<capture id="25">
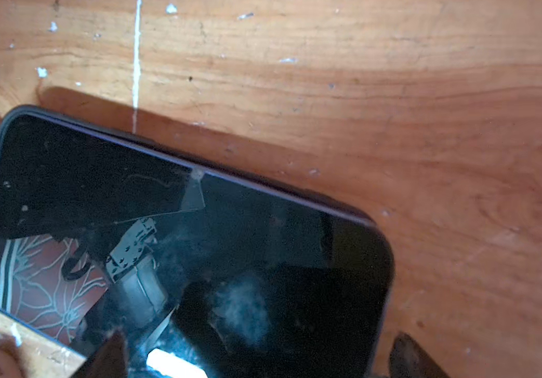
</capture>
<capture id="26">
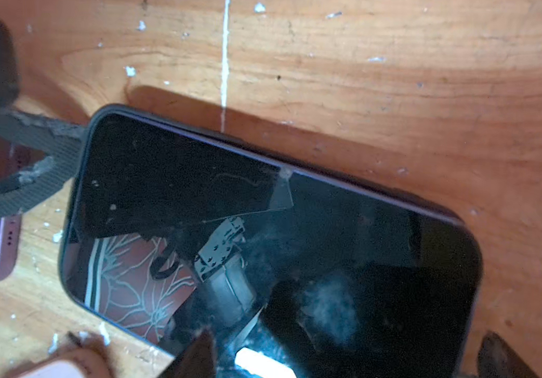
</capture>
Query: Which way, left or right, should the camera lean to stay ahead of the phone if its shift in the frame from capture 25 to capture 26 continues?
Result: right
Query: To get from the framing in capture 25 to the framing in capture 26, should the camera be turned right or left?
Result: left
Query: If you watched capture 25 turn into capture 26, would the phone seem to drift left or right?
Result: right
